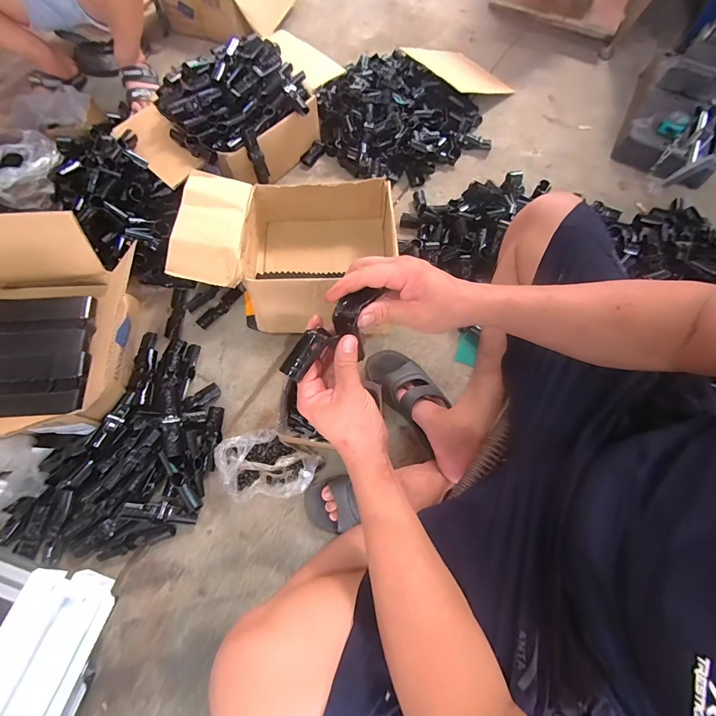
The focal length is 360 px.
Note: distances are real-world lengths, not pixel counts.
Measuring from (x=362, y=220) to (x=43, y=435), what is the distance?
34.27 inches

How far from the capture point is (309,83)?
1040 mm

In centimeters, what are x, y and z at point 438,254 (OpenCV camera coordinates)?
(19.6, -25.1, 87.6)

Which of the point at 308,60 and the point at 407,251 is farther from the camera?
the point at 308,60

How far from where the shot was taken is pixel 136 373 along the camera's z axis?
78.1 centimetres

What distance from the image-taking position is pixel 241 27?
3.921ft

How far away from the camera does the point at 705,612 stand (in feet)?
0.68

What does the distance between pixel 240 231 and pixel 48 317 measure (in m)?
0.44

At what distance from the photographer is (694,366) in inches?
14.77

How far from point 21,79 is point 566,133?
177.4cm

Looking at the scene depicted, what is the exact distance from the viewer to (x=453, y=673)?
27.8 cm

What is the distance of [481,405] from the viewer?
0.61 metres

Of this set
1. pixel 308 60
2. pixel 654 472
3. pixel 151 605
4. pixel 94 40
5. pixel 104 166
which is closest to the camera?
pixel 654 472

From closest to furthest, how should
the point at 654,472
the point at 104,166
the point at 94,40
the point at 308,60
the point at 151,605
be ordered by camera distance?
the point at 654,472 → the point at 151,605 → the point at 104,166 → the point at 308,60 → the point at 94,40

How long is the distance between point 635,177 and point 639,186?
0.03 metres

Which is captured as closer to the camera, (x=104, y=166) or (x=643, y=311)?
(x=643, y=311)

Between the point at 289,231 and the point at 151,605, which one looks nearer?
the point at 151,605

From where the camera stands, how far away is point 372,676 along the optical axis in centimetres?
32.8

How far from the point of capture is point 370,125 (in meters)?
1.00

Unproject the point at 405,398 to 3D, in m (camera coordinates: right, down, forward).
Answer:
(0.097, 0.084, 0.740)

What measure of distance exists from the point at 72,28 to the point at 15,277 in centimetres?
97.4

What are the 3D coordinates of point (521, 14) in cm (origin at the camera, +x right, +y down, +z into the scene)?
(55.9, -117.5, 123.1)

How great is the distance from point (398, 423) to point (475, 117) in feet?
3.07
